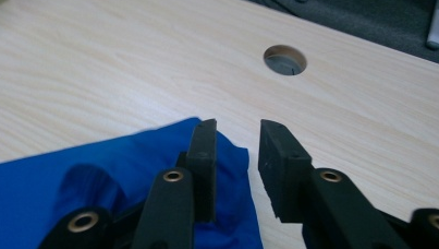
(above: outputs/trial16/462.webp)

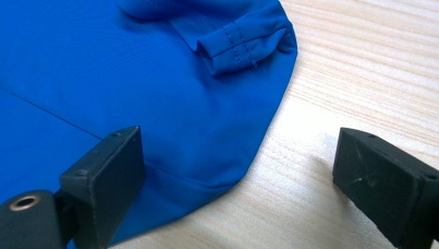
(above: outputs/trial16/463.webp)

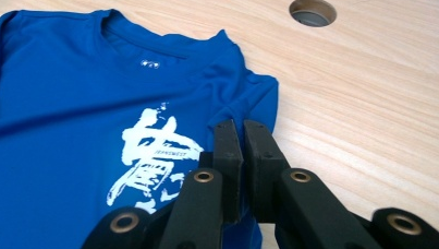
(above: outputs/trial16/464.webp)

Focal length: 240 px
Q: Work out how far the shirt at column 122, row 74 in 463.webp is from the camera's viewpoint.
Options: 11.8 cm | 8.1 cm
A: 11.8 cm
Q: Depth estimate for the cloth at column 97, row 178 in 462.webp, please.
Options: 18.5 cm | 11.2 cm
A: 18.5 cm
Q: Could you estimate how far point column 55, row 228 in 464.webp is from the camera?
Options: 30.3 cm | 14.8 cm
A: 14.8 cm
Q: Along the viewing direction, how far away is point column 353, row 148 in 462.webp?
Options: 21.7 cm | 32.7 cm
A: 21.7 cm
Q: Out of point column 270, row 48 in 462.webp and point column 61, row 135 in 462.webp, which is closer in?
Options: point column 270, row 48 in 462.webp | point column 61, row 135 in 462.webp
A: point column 61, row 135 in 462.webp
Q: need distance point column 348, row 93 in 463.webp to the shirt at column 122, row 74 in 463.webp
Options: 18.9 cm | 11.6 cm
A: 11.6 cm
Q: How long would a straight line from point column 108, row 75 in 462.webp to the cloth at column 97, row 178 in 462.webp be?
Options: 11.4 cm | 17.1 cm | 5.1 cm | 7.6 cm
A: 11.4 cm
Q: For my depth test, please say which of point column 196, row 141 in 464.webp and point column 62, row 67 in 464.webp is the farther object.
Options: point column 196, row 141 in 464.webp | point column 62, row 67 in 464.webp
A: point column 62, row 67 in 464.webp
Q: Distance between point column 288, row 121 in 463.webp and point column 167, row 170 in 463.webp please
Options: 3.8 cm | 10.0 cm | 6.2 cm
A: 6.2 cm
